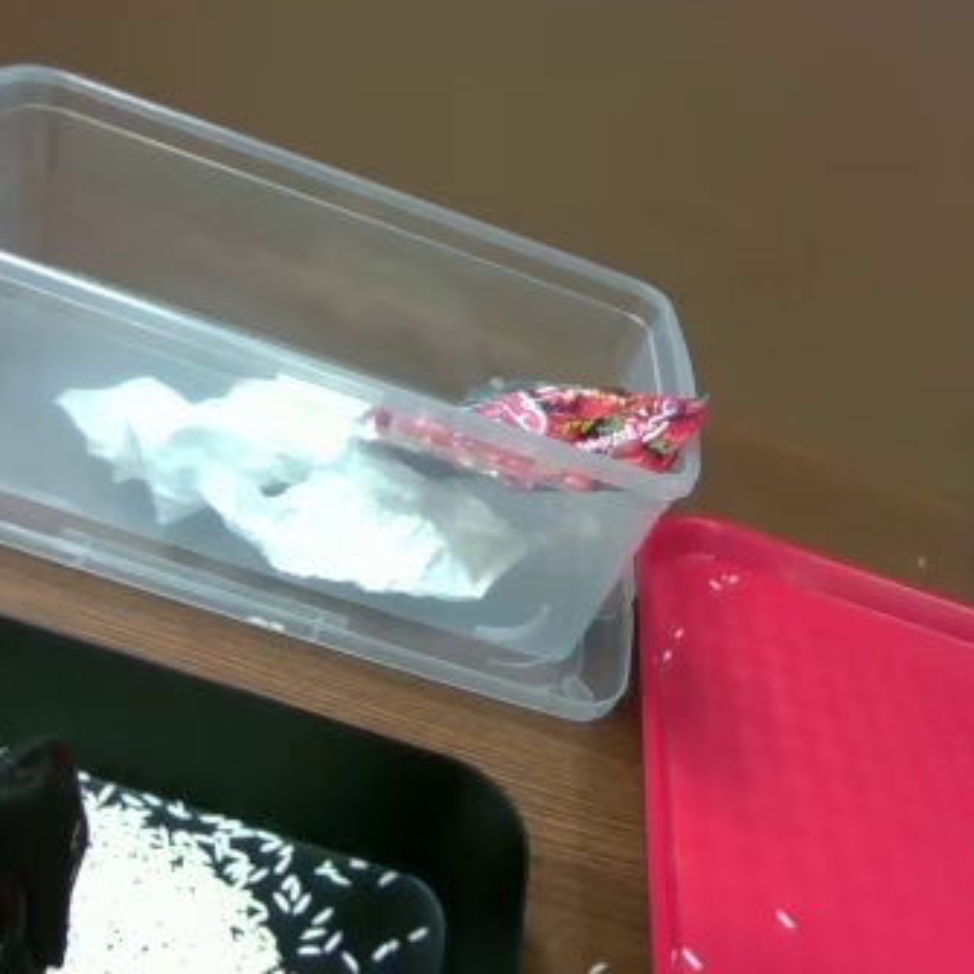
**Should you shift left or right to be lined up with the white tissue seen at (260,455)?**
Left.

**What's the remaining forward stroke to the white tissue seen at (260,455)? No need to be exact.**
Approx. 212 millimetres.

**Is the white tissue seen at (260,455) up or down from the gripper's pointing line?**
Down.

